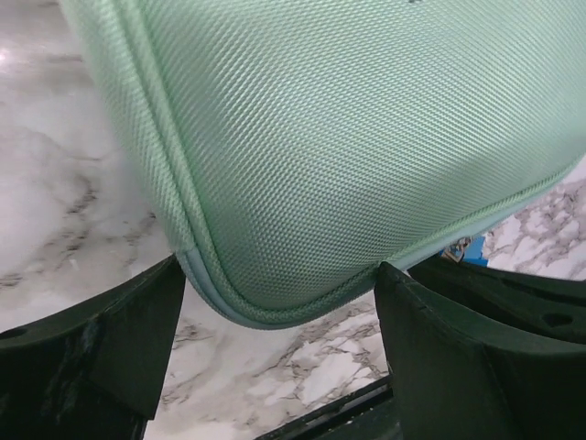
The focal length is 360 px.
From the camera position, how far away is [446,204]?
0.14 meters

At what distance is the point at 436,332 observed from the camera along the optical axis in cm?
8.5

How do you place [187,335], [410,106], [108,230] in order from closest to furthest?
[410,106] → [108,230] → [187,335]

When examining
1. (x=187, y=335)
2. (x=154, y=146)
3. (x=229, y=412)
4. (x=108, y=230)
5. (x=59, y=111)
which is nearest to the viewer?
(x=154, y=146)

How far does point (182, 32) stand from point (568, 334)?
0.518ft

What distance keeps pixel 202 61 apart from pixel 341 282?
89 millimetres

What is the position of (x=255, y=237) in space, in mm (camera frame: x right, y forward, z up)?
(-13, 115, -4)

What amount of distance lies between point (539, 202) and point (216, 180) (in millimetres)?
384

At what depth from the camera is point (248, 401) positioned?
10.25 inches

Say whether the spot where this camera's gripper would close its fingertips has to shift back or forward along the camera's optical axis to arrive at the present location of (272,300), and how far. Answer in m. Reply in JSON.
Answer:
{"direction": "back", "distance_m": 0.022}

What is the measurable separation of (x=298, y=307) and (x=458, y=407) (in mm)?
69

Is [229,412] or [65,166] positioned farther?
[229,412]

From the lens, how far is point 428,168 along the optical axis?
132mm

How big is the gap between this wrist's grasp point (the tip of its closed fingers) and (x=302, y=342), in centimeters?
13.8

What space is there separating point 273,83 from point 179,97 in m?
0.03

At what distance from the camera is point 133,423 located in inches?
3.96

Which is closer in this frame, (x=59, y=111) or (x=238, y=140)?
(x=238, y=140)

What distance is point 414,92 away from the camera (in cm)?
12.3

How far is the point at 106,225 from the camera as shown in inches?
6.98

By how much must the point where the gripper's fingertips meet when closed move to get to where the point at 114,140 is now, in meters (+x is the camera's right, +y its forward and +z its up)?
(-0.079, 0.019, 0.058)

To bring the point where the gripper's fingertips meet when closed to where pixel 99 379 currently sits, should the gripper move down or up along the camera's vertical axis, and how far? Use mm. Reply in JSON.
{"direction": "down", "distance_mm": 18}

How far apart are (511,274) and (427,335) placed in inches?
4.01

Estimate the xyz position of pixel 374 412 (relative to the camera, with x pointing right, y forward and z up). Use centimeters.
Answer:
(7.5, 34.0, -17.9)

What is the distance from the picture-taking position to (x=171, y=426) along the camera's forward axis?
0.770ft

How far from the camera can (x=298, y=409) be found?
29.0cm

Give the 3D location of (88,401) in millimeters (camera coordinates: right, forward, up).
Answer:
(-46, 79, -39)

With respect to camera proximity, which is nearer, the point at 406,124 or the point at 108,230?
the point at 406,124
